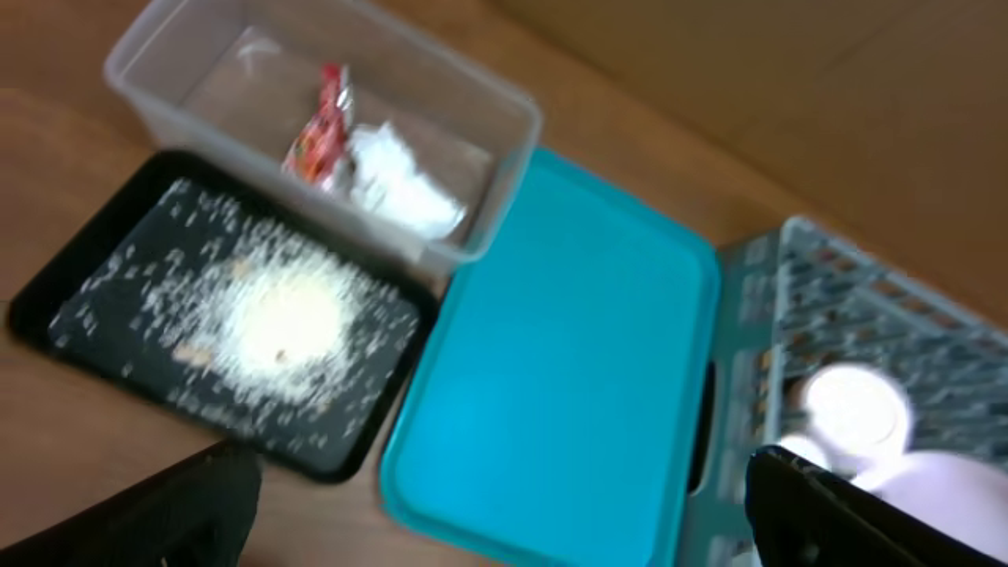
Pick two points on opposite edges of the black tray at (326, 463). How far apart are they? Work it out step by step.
Physical size: about 27.9 cm
Edge pixels: (78, 232), (392, 400)
Apparent size = sqrt((392 - 78)^2 + (400 - 232)^2) = 356 px
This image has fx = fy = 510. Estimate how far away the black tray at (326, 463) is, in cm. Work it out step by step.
Distance = focal length * physical size / apparent size = 510 * 27.9 / 356 = 40.0 cm
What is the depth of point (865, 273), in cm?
62.3
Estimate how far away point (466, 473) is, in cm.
46.7
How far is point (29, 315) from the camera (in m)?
0.374
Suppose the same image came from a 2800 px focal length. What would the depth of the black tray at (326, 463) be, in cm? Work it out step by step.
Distance = focal length * physical size / apparent size = 2800 * 27.9 / 356 = 219.4 cm
